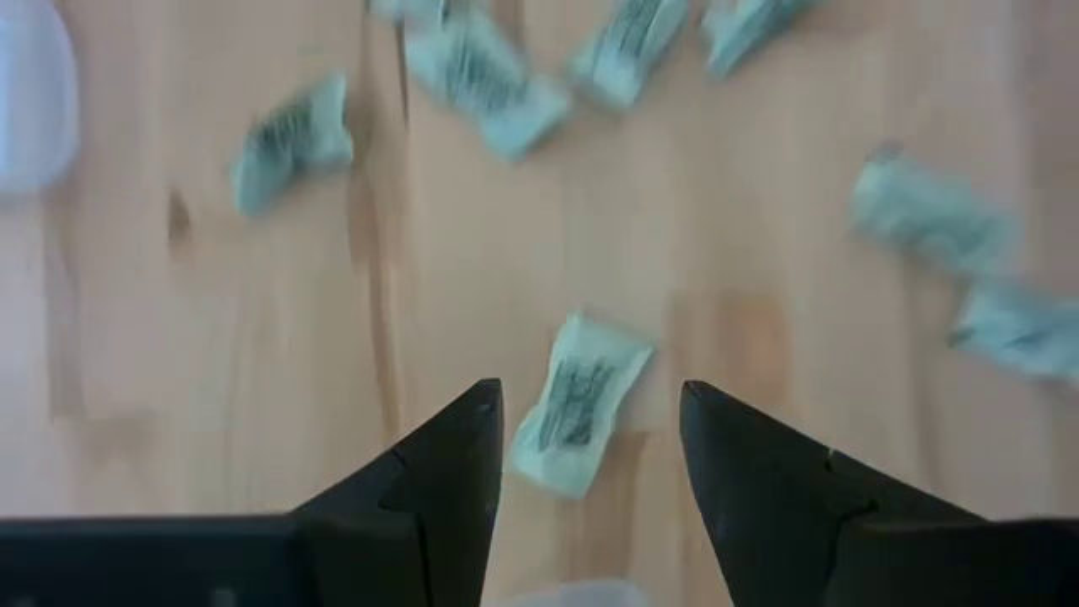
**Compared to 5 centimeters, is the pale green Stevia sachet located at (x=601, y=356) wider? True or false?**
False

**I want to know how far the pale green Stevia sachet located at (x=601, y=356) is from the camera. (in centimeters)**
19.2 centimeters

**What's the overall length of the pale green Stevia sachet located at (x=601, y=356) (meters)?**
0.061 meters

